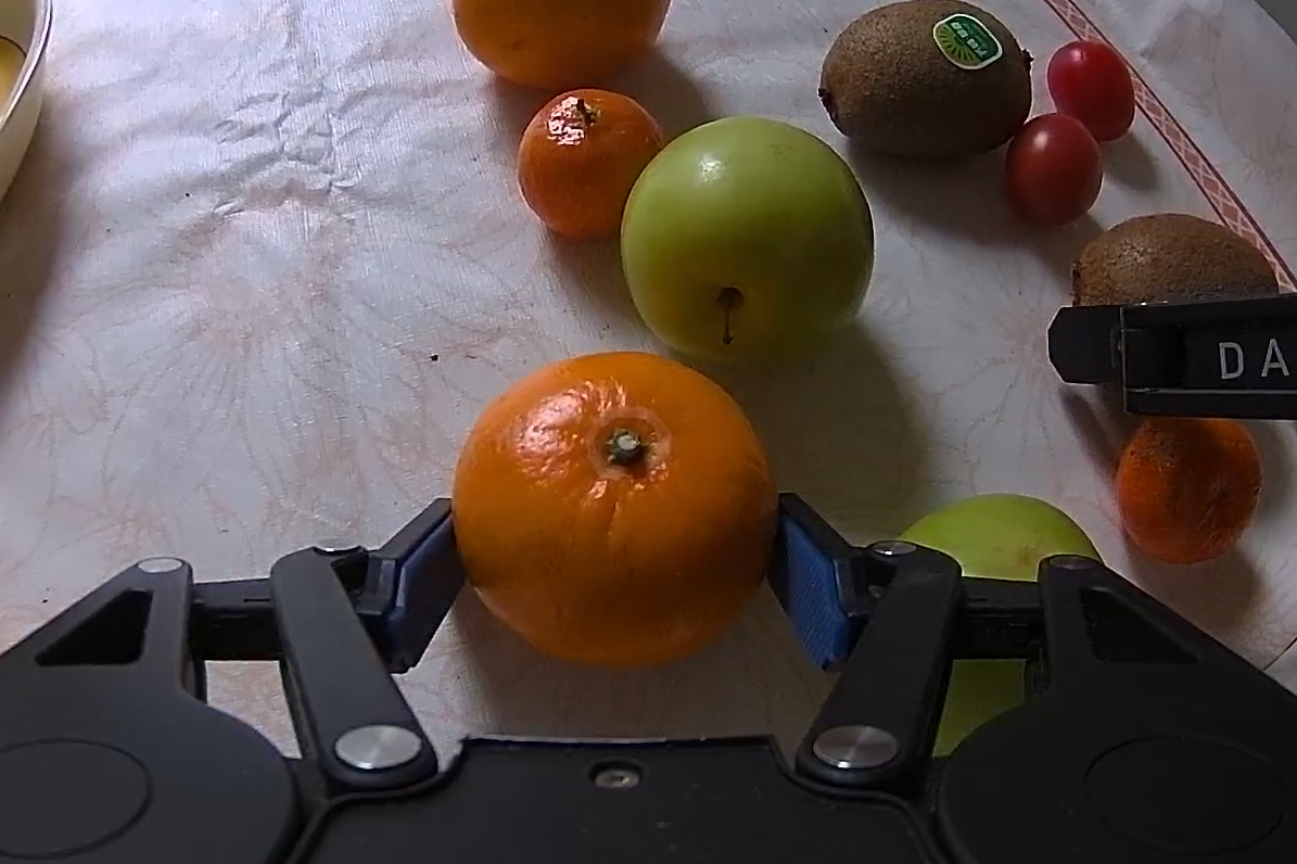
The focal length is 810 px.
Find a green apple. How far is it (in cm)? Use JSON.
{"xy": [747, 221], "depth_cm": 15.1}
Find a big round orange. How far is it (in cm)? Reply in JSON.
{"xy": [614, 491], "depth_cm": 11.8}
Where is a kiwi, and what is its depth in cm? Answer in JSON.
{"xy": [922, 75], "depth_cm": 19.7}
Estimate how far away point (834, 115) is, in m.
0.213
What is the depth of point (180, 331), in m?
0.184
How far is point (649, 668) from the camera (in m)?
0.150
